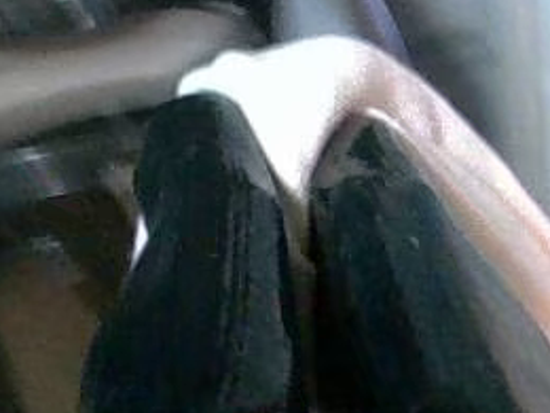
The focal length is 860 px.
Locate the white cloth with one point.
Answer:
[468,208]

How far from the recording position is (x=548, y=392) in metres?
0.065

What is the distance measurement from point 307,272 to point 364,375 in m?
0.014

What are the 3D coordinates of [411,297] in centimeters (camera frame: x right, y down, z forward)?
(1.0, 0.7, 6.6)

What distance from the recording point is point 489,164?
0.361 feet

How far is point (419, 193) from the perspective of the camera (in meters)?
0.076

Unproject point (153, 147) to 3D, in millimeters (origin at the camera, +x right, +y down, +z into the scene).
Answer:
(-12, -6, 83)

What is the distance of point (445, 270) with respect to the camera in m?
0.068

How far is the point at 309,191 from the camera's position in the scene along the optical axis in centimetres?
7.9

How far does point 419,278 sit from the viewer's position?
0.220ft

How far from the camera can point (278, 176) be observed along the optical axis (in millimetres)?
81

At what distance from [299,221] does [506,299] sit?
0.75 inches

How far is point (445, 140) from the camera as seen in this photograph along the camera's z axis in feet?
0.345
